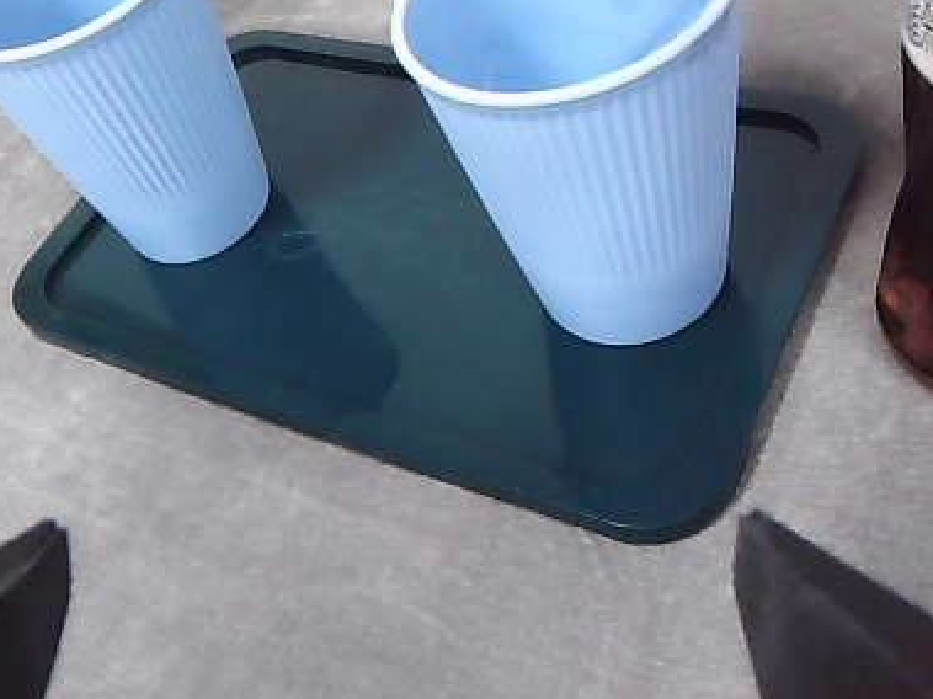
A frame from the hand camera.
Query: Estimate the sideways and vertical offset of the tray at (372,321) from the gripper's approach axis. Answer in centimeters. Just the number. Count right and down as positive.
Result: -1.0, 6.9
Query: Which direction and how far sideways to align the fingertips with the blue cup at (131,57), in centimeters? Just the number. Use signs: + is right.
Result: -8.0
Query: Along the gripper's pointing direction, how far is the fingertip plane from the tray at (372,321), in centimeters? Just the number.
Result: 22.8
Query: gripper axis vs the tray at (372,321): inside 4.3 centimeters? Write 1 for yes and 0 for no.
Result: 0
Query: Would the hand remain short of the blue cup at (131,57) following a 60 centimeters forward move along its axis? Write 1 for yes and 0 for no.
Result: 0
